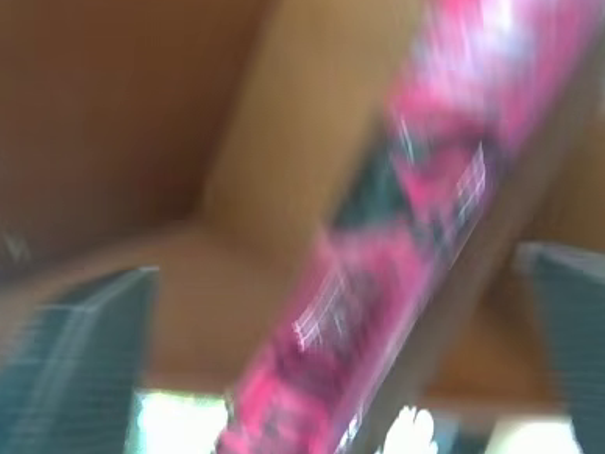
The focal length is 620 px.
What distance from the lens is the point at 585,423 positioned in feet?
0.291

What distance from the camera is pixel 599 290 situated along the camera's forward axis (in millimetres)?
85

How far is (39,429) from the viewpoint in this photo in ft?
0.202

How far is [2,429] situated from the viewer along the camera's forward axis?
0.061 meters

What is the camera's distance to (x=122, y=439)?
87 mm
